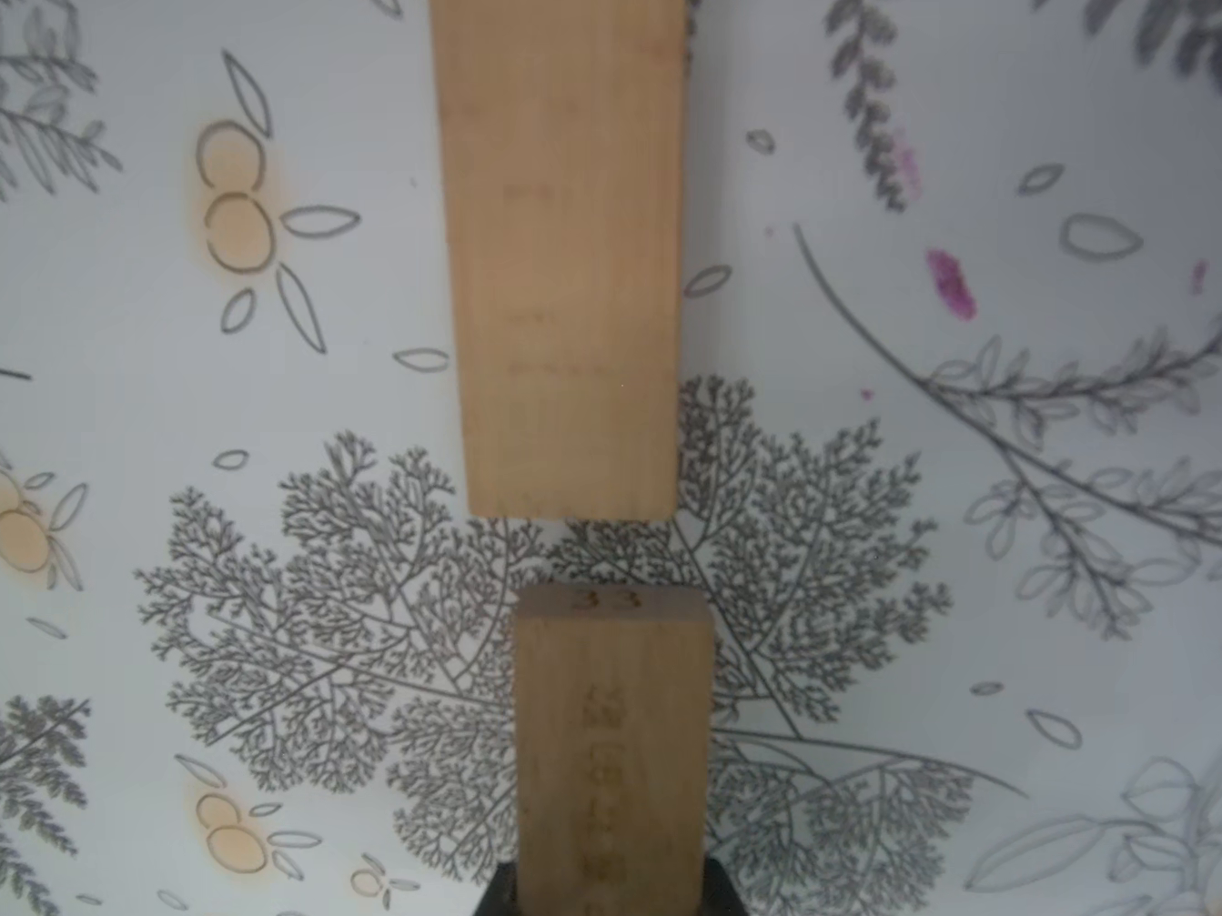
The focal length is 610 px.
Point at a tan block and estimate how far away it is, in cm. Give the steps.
Location: (610, 731)
Endpoints: (519, 835), (704, 835)
Span in pixels = 704 - 519 = 185 px
Physical span ≈ 2.4 cm
Distance from the camera = focal length * physical span / span in pixels = 610 * 2.4 / 185 = 7.9 cm
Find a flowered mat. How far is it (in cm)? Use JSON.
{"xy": [95, 421], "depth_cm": 9.2}
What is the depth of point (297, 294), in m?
0.083
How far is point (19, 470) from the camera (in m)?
0.096
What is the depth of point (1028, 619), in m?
0.084
